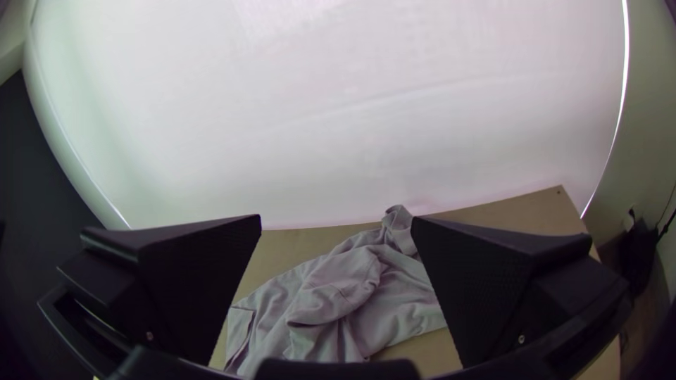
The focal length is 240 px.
The range from the camera to point (408,52) is 309 millimetres.
Of the t-shirt seen at (338,289) and point (134,205), the lower depth value goes to the t-shirt seen at (338,289).
In the real scene, point (408,52) and the t-shirt seen at (338,289) are separated by 352 millimetres, point to point.
From the viewpoint of this photo, point (133,187) is 590 millimetres away.
